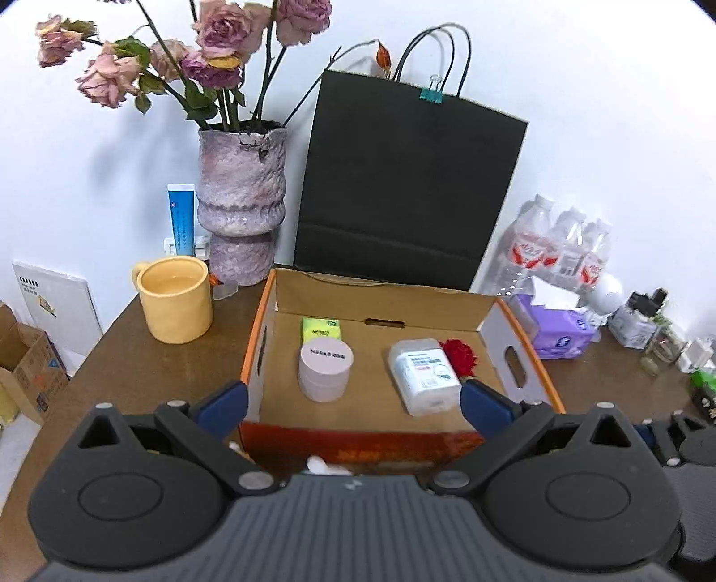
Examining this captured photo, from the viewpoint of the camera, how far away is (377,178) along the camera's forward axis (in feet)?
1.26

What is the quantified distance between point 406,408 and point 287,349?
16.1 centimetres

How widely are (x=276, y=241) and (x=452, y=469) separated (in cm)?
54.2

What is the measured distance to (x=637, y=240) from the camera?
19.77 inches

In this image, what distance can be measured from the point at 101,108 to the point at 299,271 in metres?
0.53

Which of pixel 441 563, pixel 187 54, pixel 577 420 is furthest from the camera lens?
pixel 187 54

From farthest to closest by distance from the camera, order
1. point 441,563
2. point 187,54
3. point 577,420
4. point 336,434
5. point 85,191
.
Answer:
point 85,191 > point 187,54 > point 336,434 > point 577,420 > point 441,563

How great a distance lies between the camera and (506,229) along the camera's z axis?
529 mm

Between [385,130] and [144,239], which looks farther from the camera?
[144,239]

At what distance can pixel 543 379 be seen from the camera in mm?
340

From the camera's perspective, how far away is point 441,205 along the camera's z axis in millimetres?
395

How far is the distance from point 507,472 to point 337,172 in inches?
14.98

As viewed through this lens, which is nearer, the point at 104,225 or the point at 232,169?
the point at 232,169

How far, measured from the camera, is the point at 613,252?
1.729 ft

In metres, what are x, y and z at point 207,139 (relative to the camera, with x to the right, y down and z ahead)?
(-0.187, -0.205, 0.361)

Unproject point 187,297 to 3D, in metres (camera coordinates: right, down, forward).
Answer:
(-0.195, -0.004, 0.355)

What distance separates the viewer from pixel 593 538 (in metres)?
0.03

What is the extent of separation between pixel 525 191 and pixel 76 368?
4.738ft

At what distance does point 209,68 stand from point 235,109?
0.09 meters

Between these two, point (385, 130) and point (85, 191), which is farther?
point (85, 191)

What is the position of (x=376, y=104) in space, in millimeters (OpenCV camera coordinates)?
(25, -225, 336)

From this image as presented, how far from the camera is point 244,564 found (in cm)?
3.6

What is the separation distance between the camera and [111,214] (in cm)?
55.4
